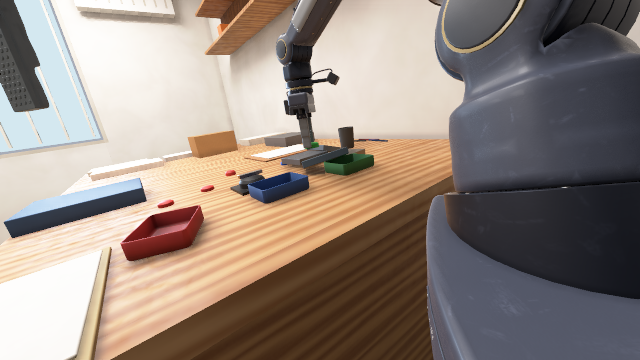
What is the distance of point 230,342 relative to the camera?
14.37 inches

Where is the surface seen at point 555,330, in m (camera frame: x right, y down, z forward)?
(0.113, 0.072, 0.118)

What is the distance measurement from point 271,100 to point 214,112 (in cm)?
115.2

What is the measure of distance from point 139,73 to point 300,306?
2978mm

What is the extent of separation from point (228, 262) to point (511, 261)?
1.087ft

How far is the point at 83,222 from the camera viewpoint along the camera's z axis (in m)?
0.644

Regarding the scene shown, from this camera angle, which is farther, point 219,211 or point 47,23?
point 47,23

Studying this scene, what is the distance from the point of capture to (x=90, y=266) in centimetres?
38.2

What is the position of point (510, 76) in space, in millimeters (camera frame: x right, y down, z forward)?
(137, -74, 178)

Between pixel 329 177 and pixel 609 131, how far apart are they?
1.952 feet

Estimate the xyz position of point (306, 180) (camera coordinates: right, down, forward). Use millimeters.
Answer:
(-34, 1, 628)

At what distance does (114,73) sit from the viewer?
2.353 meters

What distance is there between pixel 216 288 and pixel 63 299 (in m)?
0.193

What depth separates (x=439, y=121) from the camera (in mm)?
1048

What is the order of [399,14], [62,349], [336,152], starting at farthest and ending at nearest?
1. [399,14]
2. [336,152]
3. [62,349]

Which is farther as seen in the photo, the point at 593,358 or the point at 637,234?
the point at 637,234

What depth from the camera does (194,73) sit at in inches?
108.36

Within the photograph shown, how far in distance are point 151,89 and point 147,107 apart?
0.189m

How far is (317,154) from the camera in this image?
93.6cm

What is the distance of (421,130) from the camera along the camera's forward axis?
44.24 inches

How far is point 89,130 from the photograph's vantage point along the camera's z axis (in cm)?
232.8

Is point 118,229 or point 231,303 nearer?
point 231,303

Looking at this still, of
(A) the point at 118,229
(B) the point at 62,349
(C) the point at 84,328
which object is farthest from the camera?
(A) the point at 118,229
